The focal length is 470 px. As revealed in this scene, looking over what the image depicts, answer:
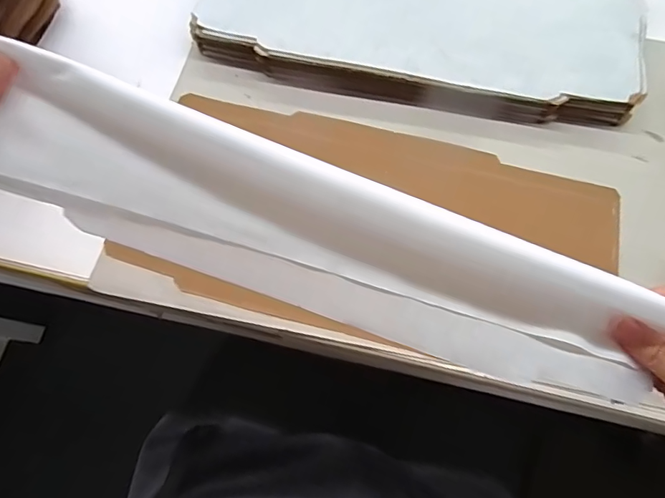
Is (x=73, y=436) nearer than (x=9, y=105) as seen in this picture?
No

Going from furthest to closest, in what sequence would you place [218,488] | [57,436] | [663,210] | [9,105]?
[57,436] → [218,488] → [663,210] → [9,105]

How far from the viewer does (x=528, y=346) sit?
27.6cm

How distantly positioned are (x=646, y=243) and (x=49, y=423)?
3.967 feet

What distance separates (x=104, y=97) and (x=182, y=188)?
2.31 inches

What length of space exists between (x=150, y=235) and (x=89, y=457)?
110.5cm

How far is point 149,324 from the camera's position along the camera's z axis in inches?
48.55

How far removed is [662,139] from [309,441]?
45.5cm

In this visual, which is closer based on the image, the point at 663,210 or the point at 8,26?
the point at 663,210

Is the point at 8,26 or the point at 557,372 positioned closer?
the point at 557,372

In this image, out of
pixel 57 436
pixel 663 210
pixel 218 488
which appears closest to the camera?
pixel 663 210

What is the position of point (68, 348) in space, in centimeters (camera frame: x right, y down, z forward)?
(-58.6, 22.0, 111.9)

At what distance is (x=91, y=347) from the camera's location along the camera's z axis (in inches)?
45.29

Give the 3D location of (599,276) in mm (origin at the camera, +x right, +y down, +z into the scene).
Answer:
(157, 16, 262)

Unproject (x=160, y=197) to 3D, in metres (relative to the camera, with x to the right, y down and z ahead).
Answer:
(-0.095, -0.030, 0.269)

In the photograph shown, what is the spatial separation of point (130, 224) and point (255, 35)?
25.9 cm

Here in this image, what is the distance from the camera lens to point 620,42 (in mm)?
411

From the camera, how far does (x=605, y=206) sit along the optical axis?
0.396 metres

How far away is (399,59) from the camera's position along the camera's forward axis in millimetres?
413

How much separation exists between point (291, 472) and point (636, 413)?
307 mm

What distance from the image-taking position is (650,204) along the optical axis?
0.397m

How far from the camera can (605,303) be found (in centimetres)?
26.2

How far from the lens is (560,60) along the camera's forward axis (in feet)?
1.348
